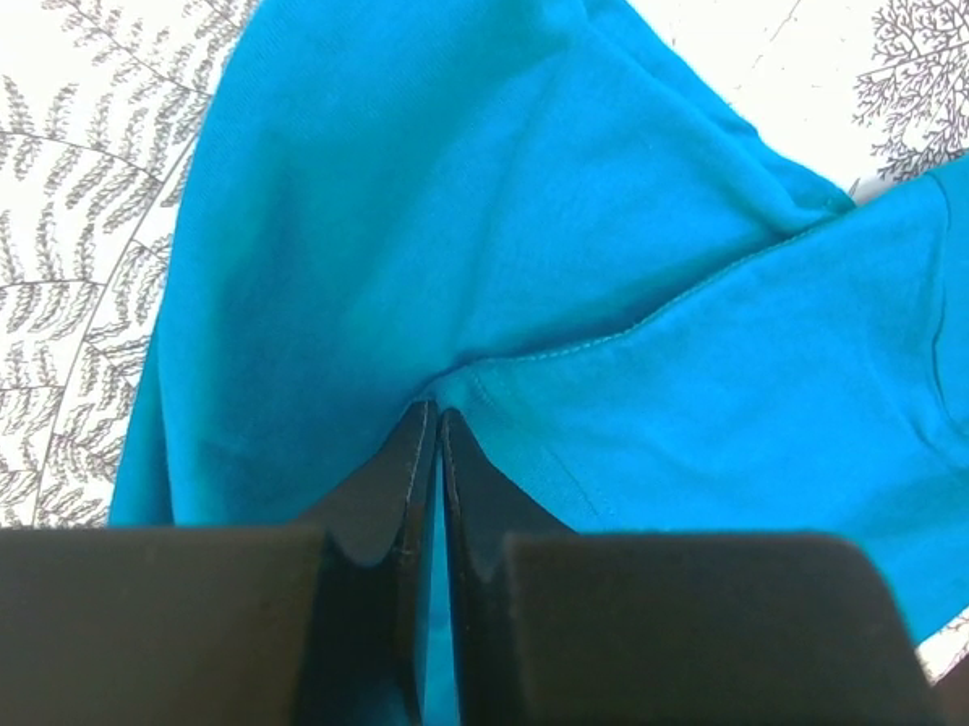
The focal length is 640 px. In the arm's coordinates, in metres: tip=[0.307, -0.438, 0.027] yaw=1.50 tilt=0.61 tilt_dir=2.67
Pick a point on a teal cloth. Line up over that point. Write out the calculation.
Teal cloth: at (470, 198)
Going straight down, the gripper lands at: (431, 413)
Gap right in the image ≈ 0.007 m
Gap up in the image ≈ 0.051 m
Image right, in the arm's axes = (cos(yaw), sin(yaw)) = (cos(1.50), sin(1.50)) = (0.071, 0.997)
Image up, in the arm's axes = (-sin(yaw), cos(yaw)) = (-0.997, 0.071)
Move = gap right × image right + gap up × image up = 0.007 × (0.071, 0.997) + 0.051 × (-0.997, 0.071) = (-0.050, 0.011) m
Goal = tip + move = (0.307, -0.438) + (-0.050, 0.011) = (0.257, -0.427) m
Distance to move = √((-0.050)² + 0.011²) = 0.051 m
Lined up before the move (within 0.02 m)? 0.051 ≥ 0.02, so no
